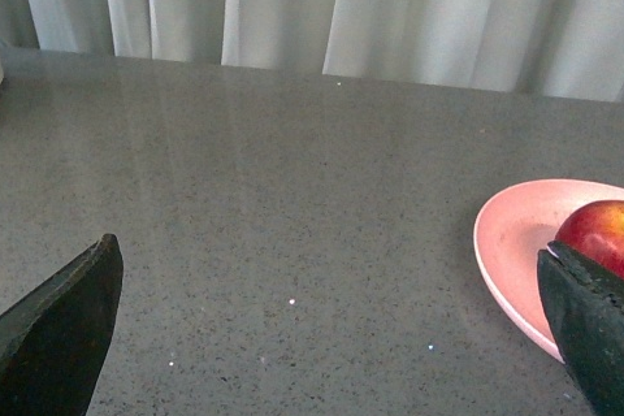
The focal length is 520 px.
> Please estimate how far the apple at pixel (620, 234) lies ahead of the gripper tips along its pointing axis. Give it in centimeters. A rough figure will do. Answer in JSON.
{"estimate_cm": 20}
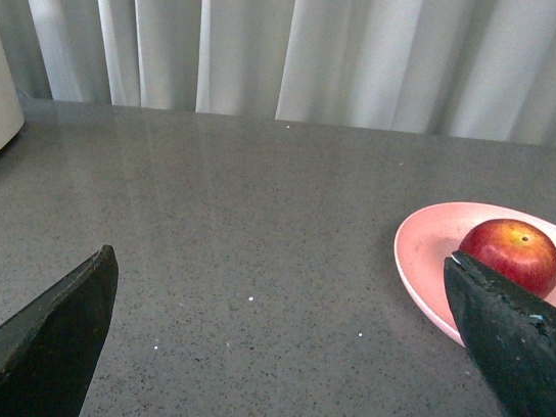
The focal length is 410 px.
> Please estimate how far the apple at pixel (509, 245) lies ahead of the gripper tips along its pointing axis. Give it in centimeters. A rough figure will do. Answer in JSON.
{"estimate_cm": 20}
